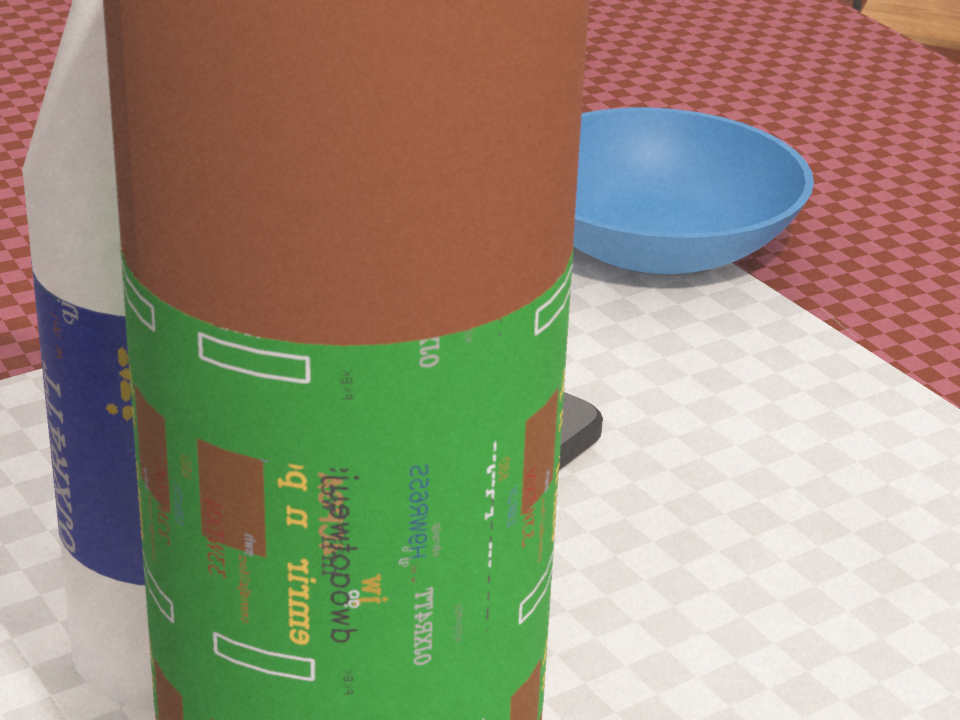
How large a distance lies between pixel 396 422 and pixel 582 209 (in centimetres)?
38.4

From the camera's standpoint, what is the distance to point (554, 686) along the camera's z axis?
1.619 ft

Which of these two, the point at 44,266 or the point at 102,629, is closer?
the point at 44,266

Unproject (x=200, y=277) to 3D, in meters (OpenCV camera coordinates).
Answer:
(-0.049, -0.015, 0.336)

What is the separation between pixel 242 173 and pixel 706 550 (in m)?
0.263

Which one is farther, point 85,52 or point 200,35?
point 85,52

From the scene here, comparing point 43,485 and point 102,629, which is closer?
point 102,629

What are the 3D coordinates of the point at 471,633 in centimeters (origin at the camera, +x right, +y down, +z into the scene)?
(-0.2, 5.4, 38.0)

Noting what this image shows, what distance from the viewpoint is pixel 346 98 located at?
1.019 feet

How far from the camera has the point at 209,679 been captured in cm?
38.6

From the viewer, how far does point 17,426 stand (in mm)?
589

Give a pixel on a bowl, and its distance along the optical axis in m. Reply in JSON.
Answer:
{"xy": [681, 189], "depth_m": 0.733}

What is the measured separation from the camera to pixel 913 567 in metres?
0.542

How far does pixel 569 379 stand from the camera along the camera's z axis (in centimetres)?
62.3

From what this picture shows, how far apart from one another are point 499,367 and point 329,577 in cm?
5.2

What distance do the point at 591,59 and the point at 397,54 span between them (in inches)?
22.16

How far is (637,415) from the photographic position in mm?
606

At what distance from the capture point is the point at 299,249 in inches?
12.81
